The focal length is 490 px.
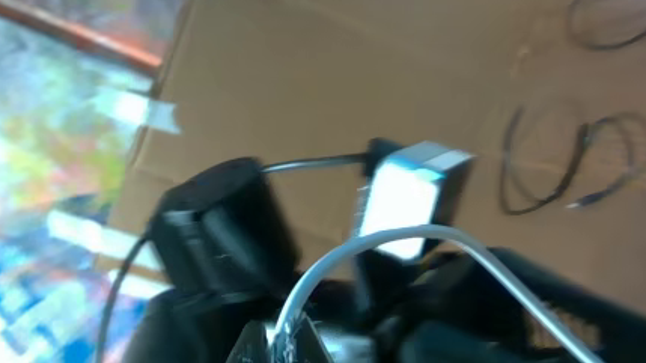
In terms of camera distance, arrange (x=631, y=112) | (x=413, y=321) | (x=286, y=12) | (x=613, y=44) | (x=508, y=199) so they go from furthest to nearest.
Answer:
(x=286, y=12), (x=508, y=199), (x=613, y=44), (x=631, y=112), (x=413, y=321)

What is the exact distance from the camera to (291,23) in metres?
0.867

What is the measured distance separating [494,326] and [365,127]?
69.2cm

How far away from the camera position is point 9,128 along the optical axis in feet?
2.740

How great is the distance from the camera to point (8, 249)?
863mm

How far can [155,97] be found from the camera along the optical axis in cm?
85.6

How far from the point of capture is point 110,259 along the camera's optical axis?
0.895 meters

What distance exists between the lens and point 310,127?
901 millimetres

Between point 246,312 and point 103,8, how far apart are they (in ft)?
2.532

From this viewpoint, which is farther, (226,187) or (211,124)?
(211,124)

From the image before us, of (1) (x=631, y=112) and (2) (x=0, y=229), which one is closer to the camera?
(1) (x=631, y=112)

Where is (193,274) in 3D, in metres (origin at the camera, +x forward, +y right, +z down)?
(0.249, -0.068, 0.049)

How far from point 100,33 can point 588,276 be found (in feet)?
2.727

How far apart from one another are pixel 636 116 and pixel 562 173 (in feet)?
0.382

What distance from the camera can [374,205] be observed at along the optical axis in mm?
207

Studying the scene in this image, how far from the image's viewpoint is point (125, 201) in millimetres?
879

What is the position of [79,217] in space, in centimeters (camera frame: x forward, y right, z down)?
(87.4, -46.0, 6.8)

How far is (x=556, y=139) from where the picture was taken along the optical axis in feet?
2.466

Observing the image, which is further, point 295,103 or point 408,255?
point 295,103

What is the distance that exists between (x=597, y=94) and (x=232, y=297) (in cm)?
64.3

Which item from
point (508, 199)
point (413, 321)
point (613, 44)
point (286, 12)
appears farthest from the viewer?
point (286, 12)

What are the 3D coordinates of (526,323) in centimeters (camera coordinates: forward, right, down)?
(24.3, 9.5, 6.7)
